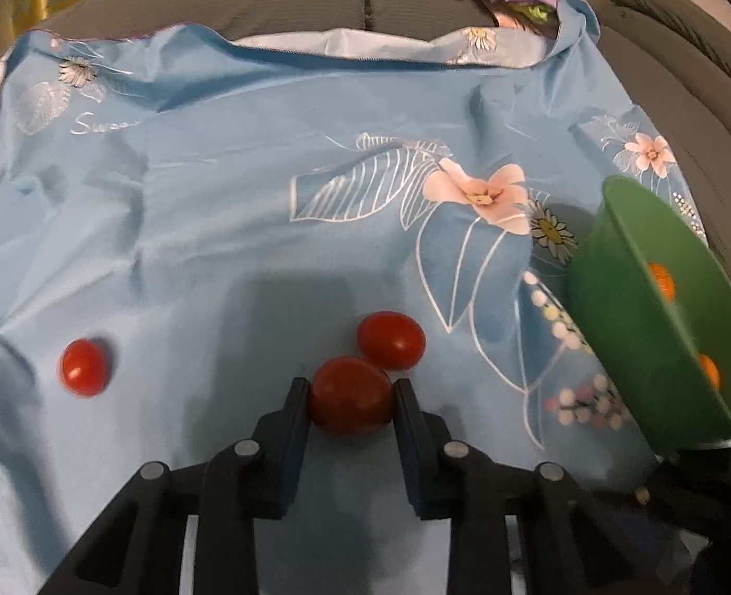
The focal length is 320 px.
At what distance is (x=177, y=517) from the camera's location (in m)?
0.056

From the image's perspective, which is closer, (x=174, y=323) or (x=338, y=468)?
(x=338, y=468)

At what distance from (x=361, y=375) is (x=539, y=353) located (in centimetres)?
9.4

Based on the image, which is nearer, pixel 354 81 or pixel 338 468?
pixel 338 468

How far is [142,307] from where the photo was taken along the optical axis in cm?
13.3

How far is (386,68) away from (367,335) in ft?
1.391

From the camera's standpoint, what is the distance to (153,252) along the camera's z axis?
0.129 m

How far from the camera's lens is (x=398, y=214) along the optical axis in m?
0.182

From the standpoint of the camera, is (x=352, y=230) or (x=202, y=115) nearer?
(x=352, y=230)

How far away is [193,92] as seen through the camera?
0.280 metres

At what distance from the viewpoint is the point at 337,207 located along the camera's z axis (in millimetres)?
172

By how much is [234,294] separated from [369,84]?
0.327 metres

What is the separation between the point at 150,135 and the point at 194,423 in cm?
28.0

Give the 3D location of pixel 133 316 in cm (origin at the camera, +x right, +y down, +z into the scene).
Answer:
(-11.7, 0.9, 13.1)

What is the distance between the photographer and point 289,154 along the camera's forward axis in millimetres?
221

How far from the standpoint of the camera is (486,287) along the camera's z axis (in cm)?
15.4

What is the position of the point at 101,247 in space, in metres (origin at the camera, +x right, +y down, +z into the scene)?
(-0.136, -0.028, 0.123)

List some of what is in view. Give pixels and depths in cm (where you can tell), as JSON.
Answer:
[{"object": "grey sofa", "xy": [276, 7]}, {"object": "green bowl", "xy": [668, 322]}, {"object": "blue flowered cloth", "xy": [197, 217], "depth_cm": 14.3}]
